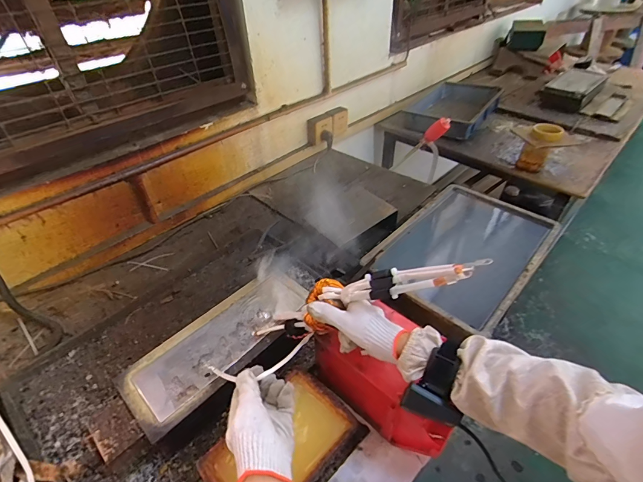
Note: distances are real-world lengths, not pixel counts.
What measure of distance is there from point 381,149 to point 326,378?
1271 mm

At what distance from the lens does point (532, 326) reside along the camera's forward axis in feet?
5.564

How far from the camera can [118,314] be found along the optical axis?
2.442ft

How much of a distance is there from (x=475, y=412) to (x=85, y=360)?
696 mm

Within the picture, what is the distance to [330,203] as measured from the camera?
723 millimetres

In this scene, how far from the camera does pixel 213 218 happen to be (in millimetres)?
1030

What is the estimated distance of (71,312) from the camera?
0.780 m

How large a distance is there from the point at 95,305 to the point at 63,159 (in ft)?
1.095

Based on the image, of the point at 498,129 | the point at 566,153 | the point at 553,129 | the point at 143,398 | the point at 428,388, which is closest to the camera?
the point at 428,388

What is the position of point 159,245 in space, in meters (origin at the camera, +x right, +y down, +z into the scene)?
(-0.440, 0.012, 0.944)

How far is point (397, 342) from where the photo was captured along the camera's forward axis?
0.446m

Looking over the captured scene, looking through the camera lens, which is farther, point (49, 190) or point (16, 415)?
point (49, 190)

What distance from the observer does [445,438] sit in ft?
1.576

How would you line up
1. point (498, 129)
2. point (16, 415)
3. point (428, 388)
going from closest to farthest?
point (428, 388) → point (16, 415) → point (498, 129)

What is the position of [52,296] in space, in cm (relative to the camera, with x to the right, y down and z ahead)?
(-62.5, 13.0, 80.7)

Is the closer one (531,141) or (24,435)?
(24,435)

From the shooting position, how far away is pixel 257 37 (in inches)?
37.82

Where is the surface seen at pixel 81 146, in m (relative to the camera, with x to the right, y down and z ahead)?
(-0.532, -0.210, 0.770)

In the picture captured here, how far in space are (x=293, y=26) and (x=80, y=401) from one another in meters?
1.058

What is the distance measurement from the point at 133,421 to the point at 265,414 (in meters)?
0.249

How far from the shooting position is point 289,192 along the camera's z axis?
3.582 feet

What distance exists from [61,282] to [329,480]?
2.485ft

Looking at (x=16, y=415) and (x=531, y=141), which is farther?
(x=531, y=141)
